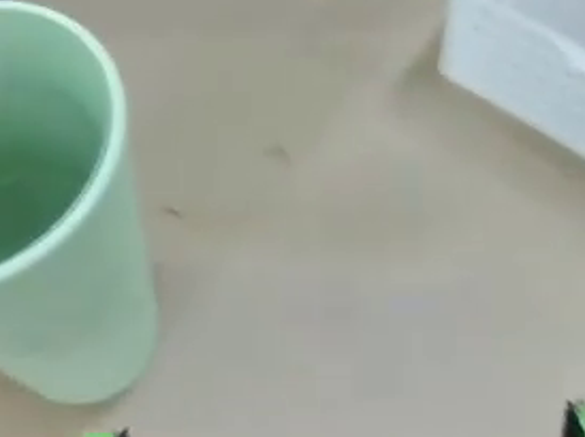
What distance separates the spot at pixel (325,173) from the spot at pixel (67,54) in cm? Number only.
17.8
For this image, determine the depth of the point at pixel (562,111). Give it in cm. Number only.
35.6
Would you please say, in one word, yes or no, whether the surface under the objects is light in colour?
Yes
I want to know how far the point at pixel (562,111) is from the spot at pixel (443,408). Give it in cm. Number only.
15.3
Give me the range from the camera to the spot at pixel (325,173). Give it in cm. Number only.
36.4
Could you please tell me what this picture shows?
A light green cup stands on the left of a beige surface, with part of a white box-like container at the upper right and small bits of a gripper at the bottom edge.
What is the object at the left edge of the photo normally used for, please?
Holding drinks
